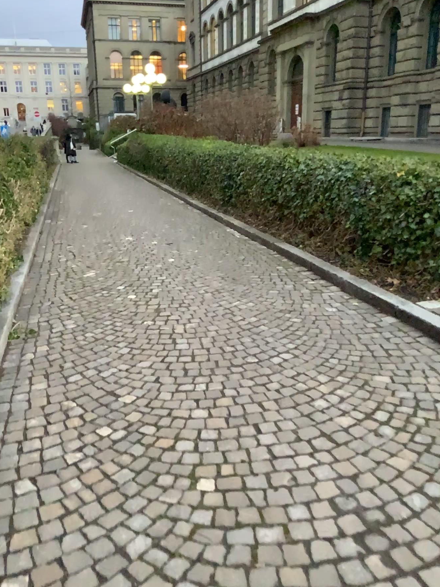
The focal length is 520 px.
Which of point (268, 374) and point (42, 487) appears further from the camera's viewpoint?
point (268, 374)

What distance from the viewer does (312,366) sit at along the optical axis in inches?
133

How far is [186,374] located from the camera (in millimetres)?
3319

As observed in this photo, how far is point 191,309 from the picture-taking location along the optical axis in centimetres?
442

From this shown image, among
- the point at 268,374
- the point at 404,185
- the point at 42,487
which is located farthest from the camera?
the point at 404,185

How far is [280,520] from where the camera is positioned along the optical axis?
205 centimetres

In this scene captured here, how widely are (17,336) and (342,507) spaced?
276 cm

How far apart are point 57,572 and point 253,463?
37.0 inches

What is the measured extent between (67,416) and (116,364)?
2.19 ft

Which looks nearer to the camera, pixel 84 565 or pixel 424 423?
pixel 84 565

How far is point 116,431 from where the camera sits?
2695mm

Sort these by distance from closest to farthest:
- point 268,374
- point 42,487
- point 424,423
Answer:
point 42,487
point 424,423
point 268,374

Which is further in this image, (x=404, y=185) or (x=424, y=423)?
(x=404, y=185)

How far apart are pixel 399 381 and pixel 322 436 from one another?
814 millimetres

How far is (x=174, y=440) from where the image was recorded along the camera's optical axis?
2597mm

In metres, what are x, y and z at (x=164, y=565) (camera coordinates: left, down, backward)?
(0.20, 0.95, -1.85)

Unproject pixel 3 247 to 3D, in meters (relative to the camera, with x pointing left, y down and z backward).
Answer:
(2.04, -0.43, -4.91)

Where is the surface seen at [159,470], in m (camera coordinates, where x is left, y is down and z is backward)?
(0.27, 0.80, -2.37)

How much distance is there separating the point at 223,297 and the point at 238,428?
211 centimetres

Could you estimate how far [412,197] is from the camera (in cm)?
464

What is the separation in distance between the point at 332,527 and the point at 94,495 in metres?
0.98

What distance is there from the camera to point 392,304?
437cm

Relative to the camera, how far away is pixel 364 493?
7.22 feet
